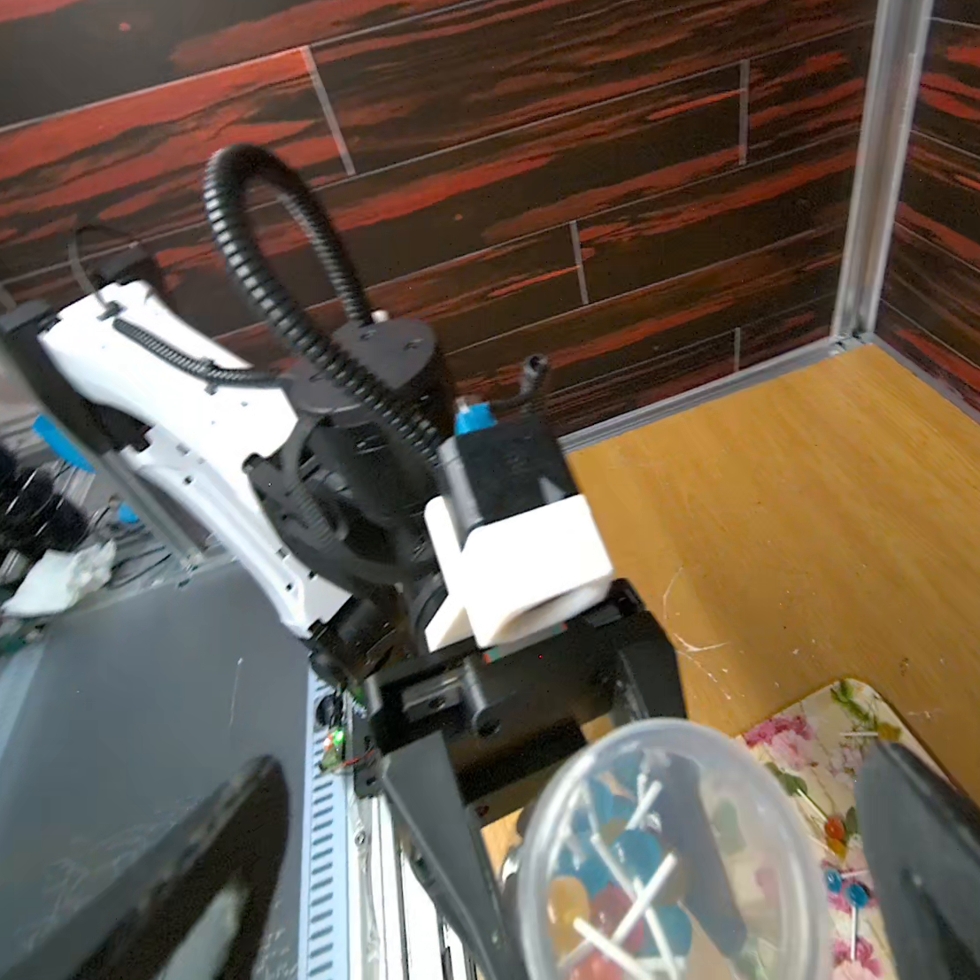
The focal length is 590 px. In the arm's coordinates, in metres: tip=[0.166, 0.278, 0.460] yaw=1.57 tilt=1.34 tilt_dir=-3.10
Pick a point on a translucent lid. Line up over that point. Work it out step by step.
Translucent lid: pixel (737, 915)
Going straight down, the gripper lands at: (585, 836)
Offset right in the picture ~ 0.026 m
Offset up in the picture ~ -0.009 m
Picture right, in the arm's axes = (cos(yaw), sin(yaw)) = (cos(1.57), sin(1.57)) = (0.001, 1.000)
Picture up, in the arm's axes = (-sin(yaw), cos(yaw)) = (-1.000, 0.001)
Move = offset right * picture right + offset up * picture up = 0.026 * (0.001, 1.000) + (-0.009) * (-1.000, 0.001) = (0.009, 0.026) m
Goal = tip + move = (0.166, 0.278) + (0.009, 0.026) = (0.175, 0.304) m
Distance to move = sqrt(0.009**2 + 0.026**2) = 0.028 m
Lined up before moving (within 0.02 m)? 0.028 >= 0.02, so no
